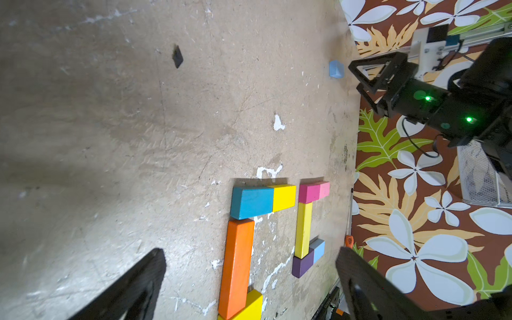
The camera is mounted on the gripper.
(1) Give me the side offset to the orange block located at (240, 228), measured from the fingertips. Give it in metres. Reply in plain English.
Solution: The left-right offset of the orange block located at (240, 228) with respect to the end effector is 0.014 m left.
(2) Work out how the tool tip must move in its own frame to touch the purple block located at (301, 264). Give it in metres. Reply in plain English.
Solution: The TCP reaches the purple block located at (301, 264) after a tool-frame translation of 0.081 m right, 0.205 m down and 0.134 m forward.
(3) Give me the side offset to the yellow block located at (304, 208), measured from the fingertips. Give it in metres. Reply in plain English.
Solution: The left-right offset of the yellow block located at (304, 208) with respect to the end effector is 0.088 m right.
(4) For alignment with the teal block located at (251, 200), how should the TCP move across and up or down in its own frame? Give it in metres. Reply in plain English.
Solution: Aligning the claw with the teal block located at (251, 200) in the gripper's own frame takes 0.003 m left and 0.040 m down.
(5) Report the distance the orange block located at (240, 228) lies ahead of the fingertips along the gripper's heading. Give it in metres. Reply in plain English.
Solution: Depth-wise, along the approach, the orange block located at (240, 228) lies in front of the fingers by 0.073 m.
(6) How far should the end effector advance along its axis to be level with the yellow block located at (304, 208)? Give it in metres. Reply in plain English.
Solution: The gripper's remaining advance to be level with the yellow block located at (304, 208) is 0.178 m.
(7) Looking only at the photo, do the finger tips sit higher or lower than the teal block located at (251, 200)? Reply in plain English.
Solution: In the photo, the finger tips appear lower than the teal block located at (251, 200).
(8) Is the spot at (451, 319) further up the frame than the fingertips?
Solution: No.
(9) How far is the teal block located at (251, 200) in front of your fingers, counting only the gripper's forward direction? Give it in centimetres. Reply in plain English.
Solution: Measured along the approach axis, the fingertips are short of the teal block located at (251, 200) by 9.3 cm.
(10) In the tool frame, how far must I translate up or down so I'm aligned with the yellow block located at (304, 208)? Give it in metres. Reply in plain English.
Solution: The up/down offset of the yellow block located at (304, 208) from the tool axis, in the end effector's frame, is 0.126 m down.
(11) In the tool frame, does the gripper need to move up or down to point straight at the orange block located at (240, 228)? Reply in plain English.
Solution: To aim directly at the orange block located at (240, 228), the end effector must shift, in its own frame, down.
